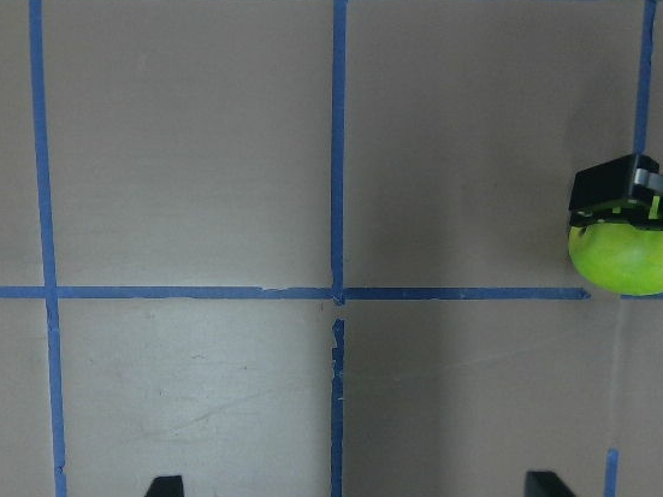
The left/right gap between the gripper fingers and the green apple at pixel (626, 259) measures 8 inches right.
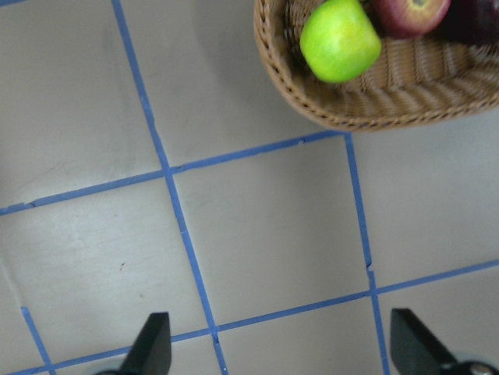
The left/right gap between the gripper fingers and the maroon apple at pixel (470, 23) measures 8 inches right.
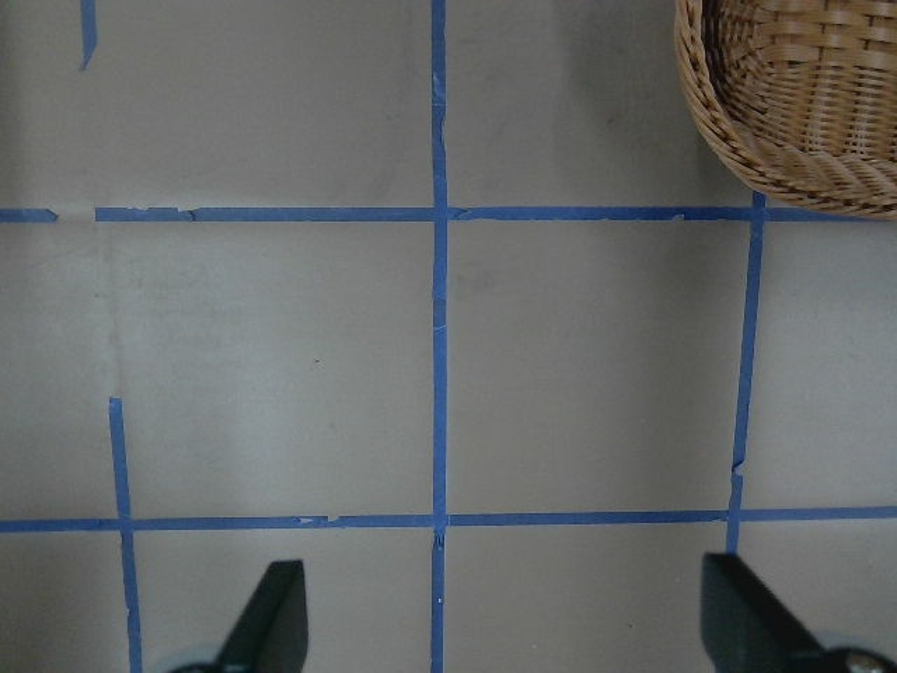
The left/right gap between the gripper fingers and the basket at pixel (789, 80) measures 9 inches right.
